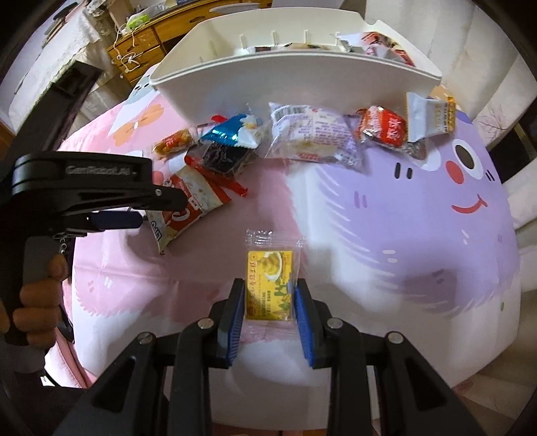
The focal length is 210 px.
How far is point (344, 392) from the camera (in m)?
0.041
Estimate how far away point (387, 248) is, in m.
0.157
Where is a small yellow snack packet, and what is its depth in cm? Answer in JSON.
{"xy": [269, 285], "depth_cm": 11.1}
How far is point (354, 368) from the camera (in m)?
0.050
